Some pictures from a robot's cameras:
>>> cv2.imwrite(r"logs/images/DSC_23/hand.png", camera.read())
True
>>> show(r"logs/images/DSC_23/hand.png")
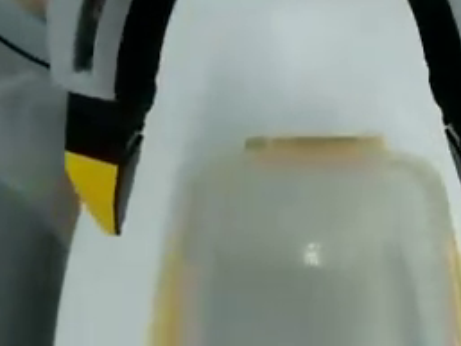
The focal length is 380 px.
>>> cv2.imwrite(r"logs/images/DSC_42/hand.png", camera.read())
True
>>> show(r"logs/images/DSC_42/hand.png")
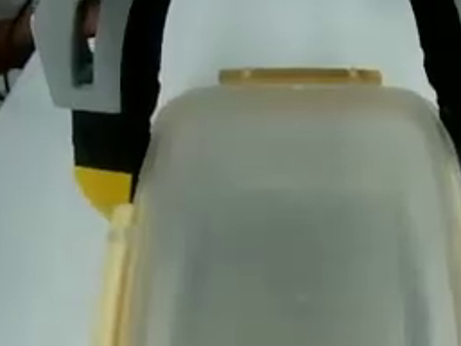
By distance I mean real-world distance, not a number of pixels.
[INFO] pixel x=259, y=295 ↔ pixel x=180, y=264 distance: 3cm.
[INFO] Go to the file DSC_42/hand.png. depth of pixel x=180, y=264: 12cm.
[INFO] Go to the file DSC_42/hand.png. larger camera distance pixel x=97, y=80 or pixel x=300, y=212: Pixel x=300, y=212.
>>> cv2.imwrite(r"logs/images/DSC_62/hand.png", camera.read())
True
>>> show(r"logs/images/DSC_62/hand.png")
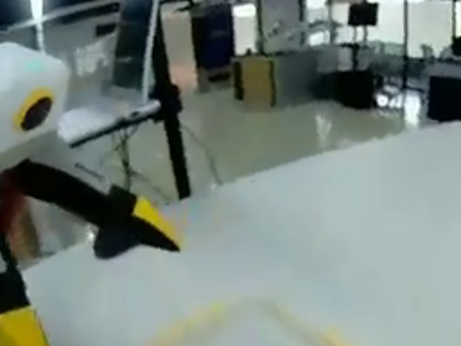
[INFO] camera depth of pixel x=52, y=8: 499cm.
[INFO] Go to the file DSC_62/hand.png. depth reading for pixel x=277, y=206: 54cm.
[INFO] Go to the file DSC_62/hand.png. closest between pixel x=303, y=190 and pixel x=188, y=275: Pixel x=188, y=275.
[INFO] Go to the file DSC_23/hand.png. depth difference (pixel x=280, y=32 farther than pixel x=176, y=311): 18cm.
